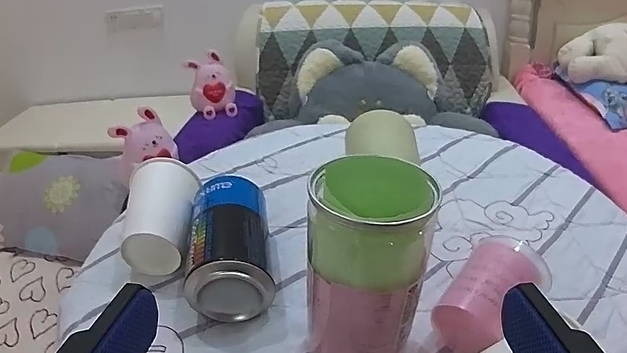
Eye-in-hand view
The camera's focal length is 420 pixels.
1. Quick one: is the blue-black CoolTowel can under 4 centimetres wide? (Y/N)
N
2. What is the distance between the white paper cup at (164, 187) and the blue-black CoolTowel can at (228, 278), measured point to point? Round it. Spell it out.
twelve centimetres
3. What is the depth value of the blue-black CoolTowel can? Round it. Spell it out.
twenty-six centimetres
